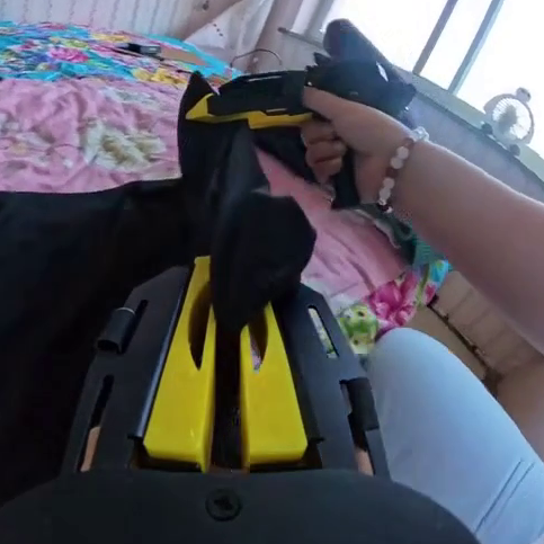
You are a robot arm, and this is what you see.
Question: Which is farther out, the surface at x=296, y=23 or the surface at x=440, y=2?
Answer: Of the pair the surface at x=296, y=23 and the surface at x=440, y=2, the one farther out is the surface at x=296, y=23.

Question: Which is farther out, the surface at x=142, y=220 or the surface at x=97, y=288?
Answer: Of the pair the surface at x=142, y=220 and the surface at x=97, y=288, the one farther out is the surface at x=142, y=220.

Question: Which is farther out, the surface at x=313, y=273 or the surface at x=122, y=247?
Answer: Of the pair the surface at x=313, y=273 and the surface at x=122, y=247, the one farther out is the surface at x=313, y=273.

